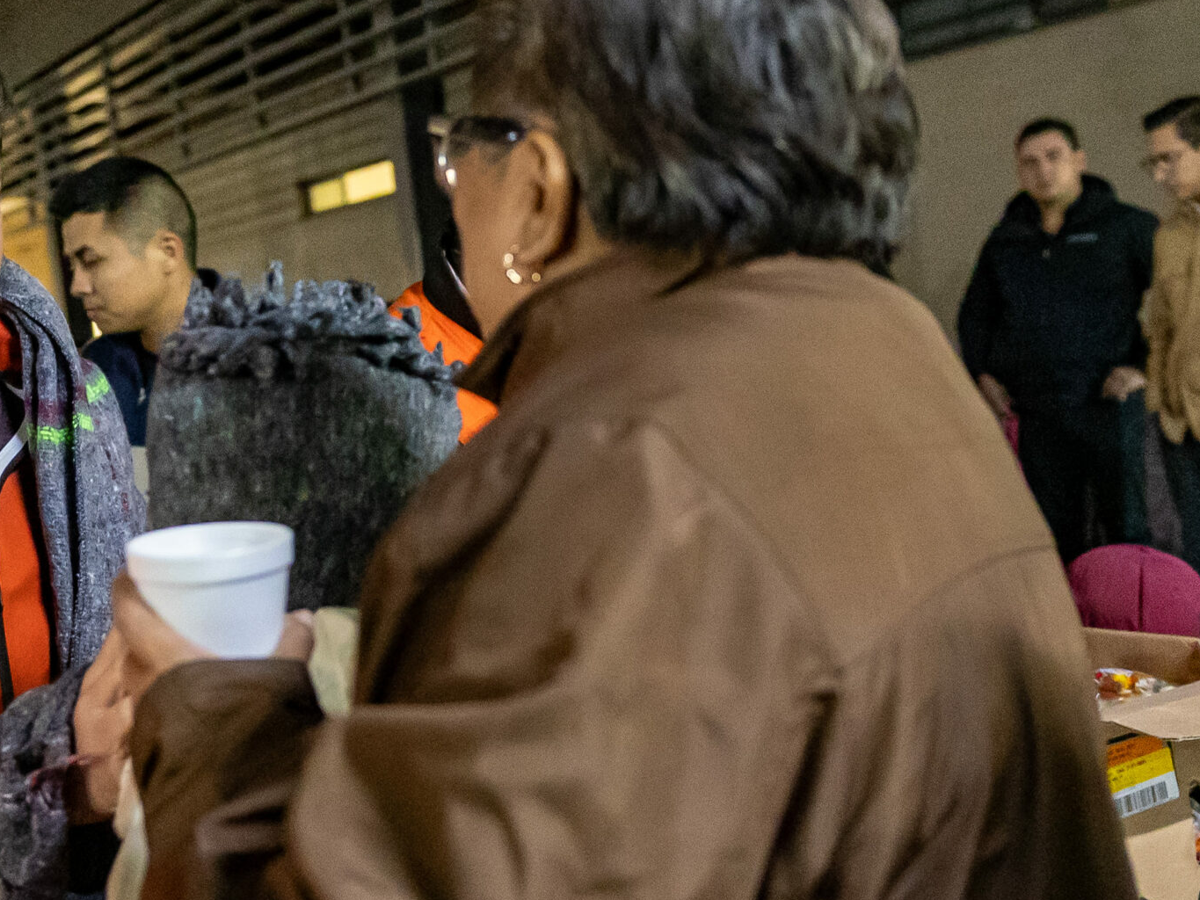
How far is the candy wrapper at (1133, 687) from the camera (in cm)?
190.0
